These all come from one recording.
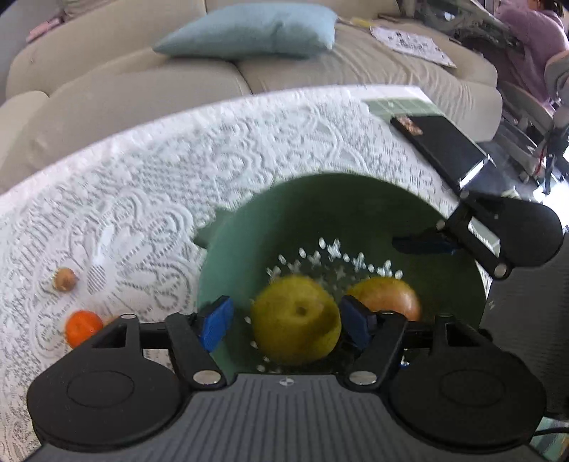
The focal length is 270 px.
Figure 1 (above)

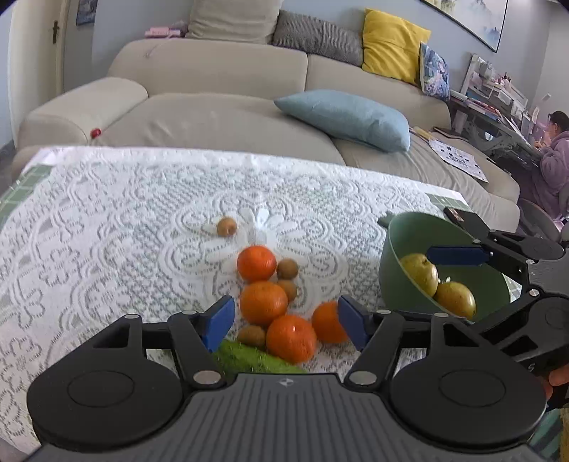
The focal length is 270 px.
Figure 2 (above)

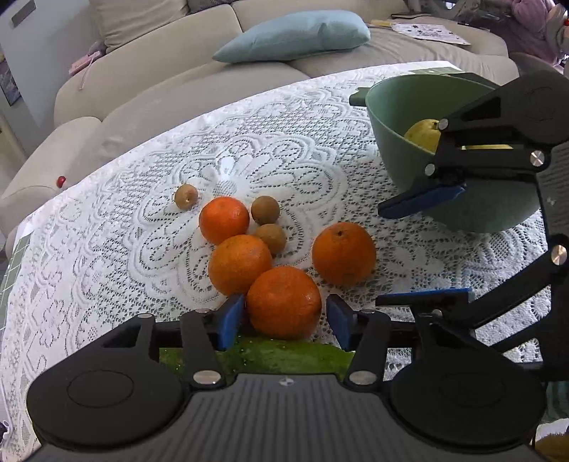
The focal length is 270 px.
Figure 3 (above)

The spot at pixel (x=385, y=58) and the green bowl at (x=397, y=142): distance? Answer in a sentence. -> distance from the spot at pixel (x=385, y=58) to the green bowl at (x=397, y=142) is roughly 62.4 cm
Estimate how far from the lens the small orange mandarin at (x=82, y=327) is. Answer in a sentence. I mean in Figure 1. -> Along the camera's viewing axis, the small orange mandarin at (x=82, y=327) is 17.1 cm out.
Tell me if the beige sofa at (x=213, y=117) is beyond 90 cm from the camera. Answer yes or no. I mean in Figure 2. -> no
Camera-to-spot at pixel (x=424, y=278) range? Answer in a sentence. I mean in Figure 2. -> The distance between the lens and the spot at pixel (x=424, y=278) is 27.2 cm.
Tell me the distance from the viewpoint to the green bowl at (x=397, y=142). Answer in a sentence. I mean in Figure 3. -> The estimated depth of the green bowl at (x=397, y=142) from the camera is 15.6 cm.
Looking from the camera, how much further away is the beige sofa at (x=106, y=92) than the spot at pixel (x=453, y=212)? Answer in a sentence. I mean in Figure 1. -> Relative to the camera, the beige sofa at (x=106, y=92) is deeper than the spot at pixel (x=453, y=212) by 31.4 cm.
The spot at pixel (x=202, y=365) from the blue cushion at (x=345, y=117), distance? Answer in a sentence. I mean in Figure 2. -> The straight-line distance between the spot at pixel (x=202, y=365) and the blue cushion at (x=345, y=117) is 82.2 cm.
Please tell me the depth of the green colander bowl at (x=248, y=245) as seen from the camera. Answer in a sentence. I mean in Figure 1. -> The z-distance from the camera to the green colander bowl at (x=248, y=245) is 19.3 cm.
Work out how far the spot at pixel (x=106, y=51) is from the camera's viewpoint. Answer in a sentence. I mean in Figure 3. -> The camera is separated from the spot at pixel (x=106, y=51) by 80.2 cm.
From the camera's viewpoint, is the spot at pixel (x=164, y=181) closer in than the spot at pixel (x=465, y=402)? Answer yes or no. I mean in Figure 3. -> no
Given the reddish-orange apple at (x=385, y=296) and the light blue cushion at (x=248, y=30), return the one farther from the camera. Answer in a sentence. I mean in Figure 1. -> Depth comparison of the reddish-orange apple at (x=385, y=296) and the light blue cushion at (x=248, y=30): the farther is the light blue cushion.
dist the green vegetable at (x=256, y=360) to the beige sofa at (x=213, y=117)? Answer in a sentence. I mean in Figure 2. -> Measured point to point, the green vegetable at (x=256, y=360) and the beige sofa at (x=213, y=117) are 70.6 cm apart.
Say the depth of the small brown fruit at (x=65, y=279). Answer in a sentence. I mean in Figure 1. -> The range from the camera to the small brown fruit at (x=65, y=279) is 20.9 cm.
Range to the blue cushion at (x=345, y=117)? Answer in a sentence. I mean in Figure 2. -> The blue cushion at (x=345, y=117) appears at a camera distance of 74.9 cm.
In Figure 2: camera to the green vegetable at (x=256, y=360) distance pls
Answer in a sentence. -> The green vegetable at (x=256, y=360) appears at a camera distance of 19.3 cm.
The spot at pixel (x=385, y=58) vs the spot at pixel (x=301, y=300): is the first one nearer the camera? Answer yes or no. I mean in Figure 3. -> no
